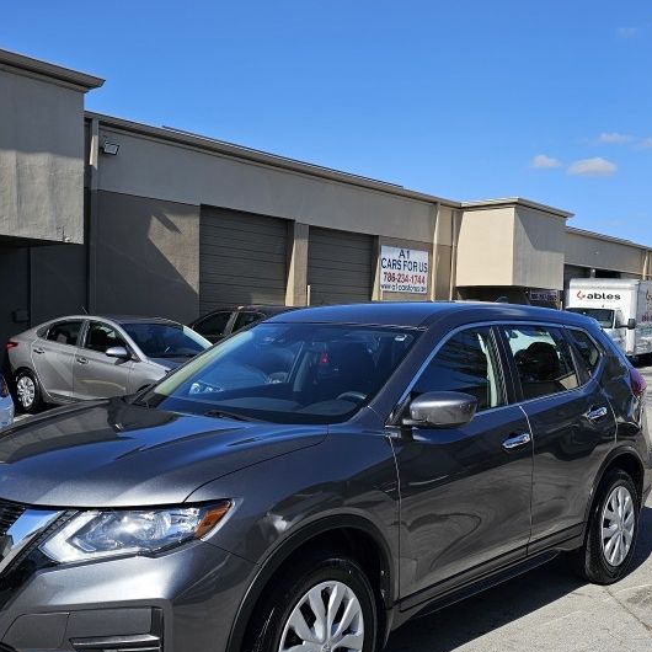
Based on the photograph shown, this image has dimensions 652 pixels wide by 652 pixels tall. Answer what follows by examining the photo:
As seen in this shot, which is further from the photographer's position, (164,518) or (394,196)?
(394,196)

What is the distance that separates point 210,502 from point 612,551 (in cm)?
320

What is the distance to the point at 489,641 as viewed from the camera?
413 centimetres

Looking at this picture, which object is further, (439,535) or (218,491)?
(439,535)

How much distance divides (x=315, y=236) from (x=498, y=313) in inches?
690

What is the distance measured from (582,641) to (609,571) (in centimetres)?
97

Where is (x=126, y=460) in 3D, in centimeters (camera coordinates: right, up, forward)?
(-73, -49, 298)

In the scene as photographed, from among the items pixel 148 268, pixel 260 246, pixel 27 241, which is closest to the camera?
pixel 27 241

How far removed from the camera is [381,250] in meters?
23.8

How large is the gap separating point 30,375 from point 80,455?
9962 millimetres

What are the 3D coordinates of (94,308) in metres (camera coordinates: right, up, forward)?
(-4.58, 0.35, 16.25)

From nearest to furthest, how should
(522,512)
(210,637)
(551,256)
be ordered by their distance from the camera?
1. (210,637)
2. (522,512)
3. (551,256)

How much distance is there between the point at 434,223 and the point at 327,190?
17.6 feet

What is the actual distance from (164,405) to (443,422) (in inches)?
54.4

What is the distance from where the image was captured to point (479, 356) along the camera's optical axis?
424cm

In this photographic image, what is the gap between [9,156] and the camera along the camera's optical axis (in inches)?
504

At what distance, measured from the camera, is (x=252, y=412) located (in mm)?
3683

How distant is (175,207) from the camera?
17796mm

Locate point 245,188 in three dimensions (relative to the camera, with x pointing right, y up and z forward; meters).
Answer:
(-1.89, 3.21, 19.48)

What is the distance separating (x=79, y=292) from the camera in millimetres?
16172

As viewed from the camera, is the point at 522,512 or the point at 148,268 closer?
the point at 522,512

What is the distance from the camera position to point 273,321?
15.2 ft

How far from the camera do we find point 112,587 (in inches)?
104
